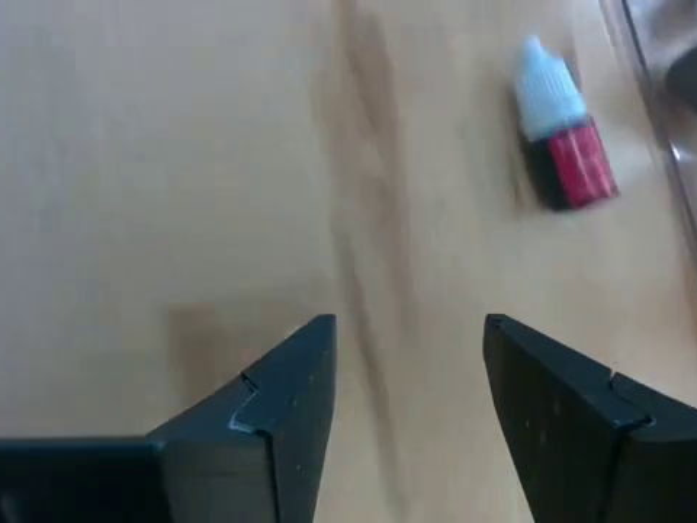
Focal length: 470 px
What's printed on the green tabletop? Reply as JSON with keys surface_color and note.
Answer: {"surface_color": "light wood tone", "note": "The tabletop isn't green; it's pale wood with darker grain streaks and no visible printing."}
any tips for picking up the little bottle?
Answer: Grip it gently around the body rather than by the tapered tip, so it doesn't get squeezed hard or leak.
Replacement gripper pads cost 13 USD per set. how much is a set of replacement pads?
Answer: A set of replacement gripper pads costs 13 USD.
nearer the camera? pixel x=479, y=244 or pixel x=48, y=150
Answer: The nearer one is pixel x=48, y=150.
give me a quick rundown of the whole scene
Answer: Two dark gripper fingers reach in from the bottom over a pale wooden surface with brown grain streaks. A small bottle with a pale tapered cap sits toward the upper right. Part of a clear, shiny-edged object shows at the right edge, with something dark in it or behind it.
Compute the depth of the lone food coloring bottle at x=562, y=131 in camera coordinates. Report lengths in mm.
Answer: 126 mm.
